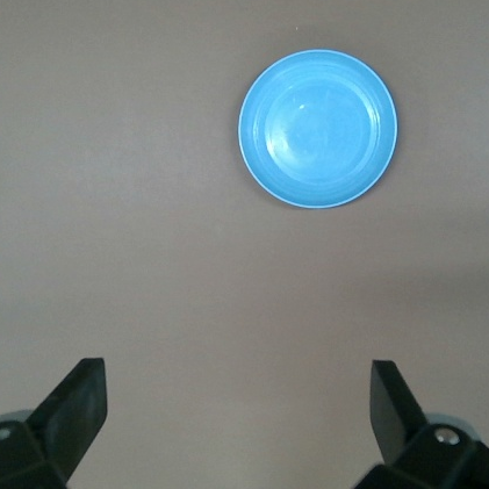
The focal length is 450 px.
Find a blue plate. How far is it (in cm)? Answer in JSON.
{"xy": [317, 117], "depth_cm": 59.0}
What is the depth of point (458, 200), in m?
0.585
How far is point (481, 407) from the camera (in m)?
0.601
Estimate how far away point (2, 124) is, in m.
0.640
